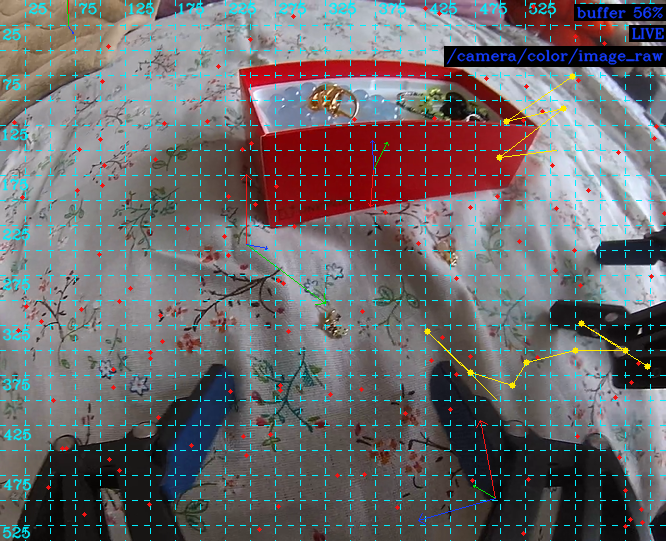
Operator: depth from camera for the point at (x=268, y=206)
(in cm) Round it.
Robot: 15 cm
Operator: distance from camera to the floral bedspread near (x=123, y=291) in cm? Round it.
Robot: 13 cm
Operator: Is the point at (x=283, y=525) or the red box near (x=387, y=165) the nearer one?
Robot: The point at (x=283, y=525)
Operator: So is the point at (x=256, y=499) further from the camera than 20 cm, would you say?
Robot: No
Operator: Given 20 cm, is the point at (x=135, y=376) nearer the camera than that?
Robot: Yes
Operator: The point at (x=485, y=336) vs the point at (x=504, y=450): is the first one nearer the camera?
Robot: No
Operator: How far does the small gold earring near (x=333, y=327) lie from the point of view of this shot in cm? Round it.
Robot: 13 cm
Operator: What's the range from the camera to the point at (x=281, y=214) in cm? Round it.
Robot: 15 cm
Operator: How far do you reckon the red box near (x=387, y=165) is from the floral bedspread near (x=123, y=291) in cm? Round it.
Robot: 15 cm
